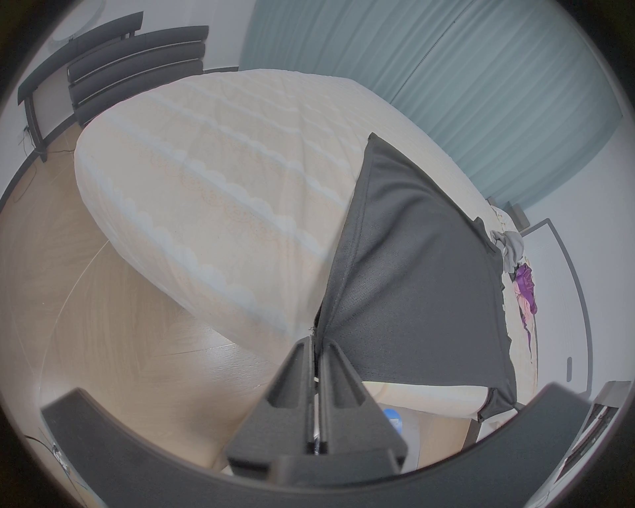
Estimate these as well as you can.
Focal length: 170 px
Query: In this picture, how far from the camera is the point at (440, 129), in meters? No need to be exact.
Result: 1.03 meters
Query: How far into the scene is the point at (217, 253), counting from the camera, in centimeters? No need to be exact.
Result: 13 centimeters
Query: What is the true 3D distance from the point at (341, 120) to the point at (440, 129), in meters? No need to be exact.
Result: 1.41 meters
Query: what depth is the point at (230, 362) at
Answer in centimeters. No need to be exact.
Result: 42 centimeters
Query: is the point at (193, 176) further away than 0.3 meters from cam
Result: no
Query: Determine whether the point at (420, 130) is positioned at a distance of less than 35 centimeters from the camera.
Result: no
